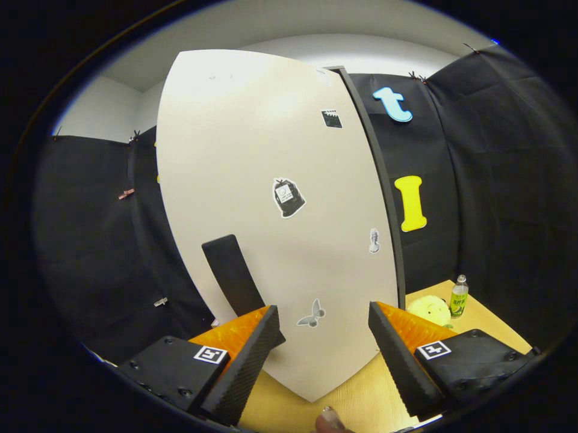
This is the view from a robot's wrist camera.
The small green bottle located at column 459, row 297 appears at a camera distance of 0.371 m.
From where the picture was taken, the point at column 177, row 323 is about 0.779 m away.
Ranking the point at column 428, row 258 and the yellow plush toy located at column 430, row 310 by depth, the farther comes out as the point at column 428, row 258.
